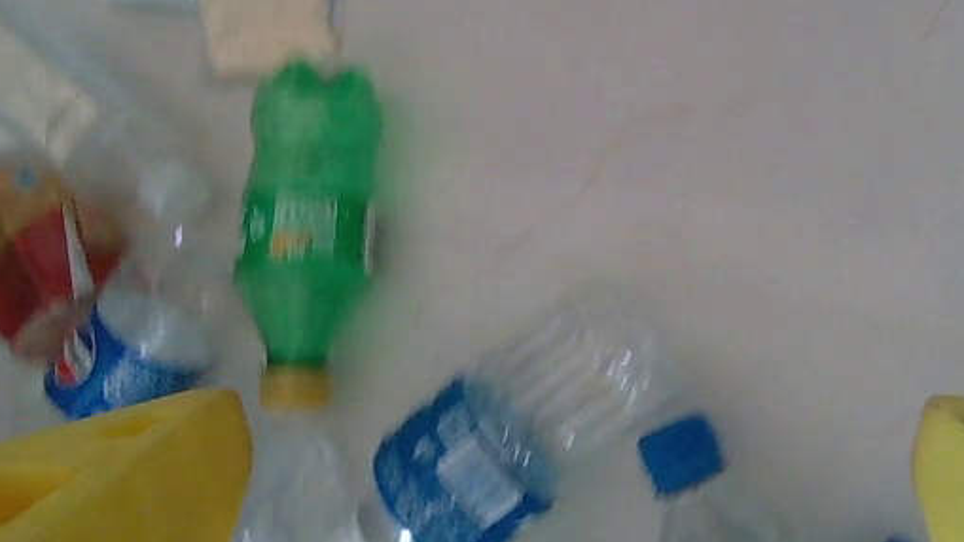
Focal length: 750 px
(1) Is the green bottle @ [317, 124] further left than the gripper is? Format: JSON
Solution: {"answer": true}
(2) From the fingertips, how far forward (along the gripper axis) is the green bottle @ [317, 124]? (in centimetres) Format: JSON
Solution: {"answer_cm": 24}
